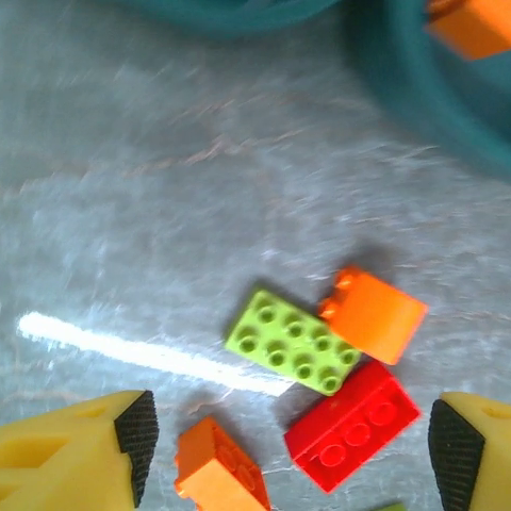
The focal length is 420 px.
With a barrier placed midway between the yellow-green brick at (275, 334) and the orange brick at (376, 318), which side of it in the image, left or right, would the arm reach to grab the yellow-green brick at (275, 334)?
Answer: Left
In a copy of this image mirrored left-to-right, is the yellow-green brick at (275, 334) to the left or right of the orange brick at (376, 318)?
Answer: Right
